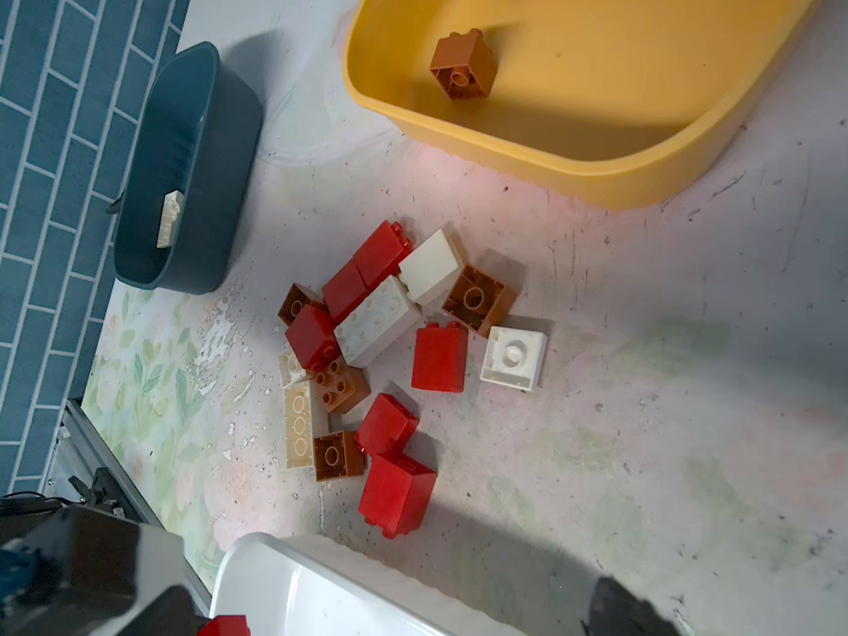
Operator: Would a small pan to the left move the yellow tub near <632, 81> closer to the edge of the picture?
Robot: Yes
Operator: Swinging the camera to the left, is the yellow tub near <632, 81> lost from view earlier or later than the middle of the current shot?
Robot: Earlier
